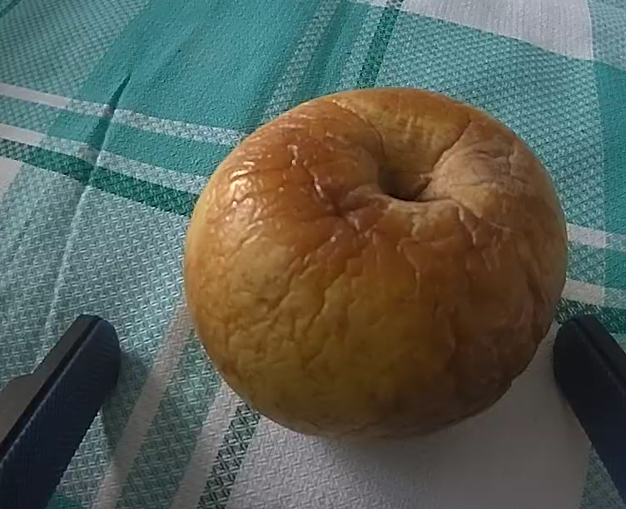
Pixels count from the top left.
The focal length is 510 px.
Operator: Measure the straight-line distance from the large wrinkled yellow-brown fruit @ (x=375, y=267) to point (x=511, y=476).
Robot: 0.065 m.
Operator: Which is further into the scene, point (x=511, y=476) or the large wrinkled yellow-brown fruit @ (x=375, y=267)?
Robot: Point (x=511, y=476).
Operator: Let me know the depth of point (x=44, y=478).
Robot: 0.077 m.
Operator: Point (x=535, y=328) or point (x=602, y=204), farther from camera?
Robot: Point (x=602, y=204).
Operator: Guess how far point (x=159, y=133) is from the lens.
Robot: 0.142 m.
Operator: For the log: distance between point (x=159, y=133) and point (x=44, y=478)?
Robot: 0.100 m.
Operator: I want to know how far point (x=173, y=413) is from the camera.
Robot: 0.106 m.
